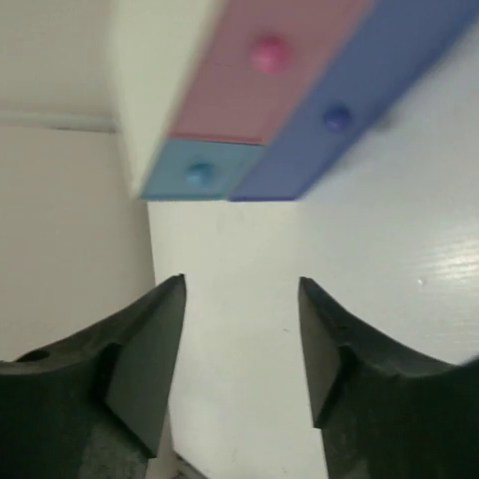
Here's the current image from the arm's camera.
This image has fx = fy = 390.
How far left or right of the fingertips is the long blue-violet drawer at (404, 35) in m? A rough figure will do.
right by 0.09
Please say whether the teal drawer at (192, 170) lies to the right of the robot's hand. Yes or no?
no
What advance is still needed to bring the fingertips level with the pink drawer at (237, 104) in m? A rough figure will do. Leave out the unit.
0.14
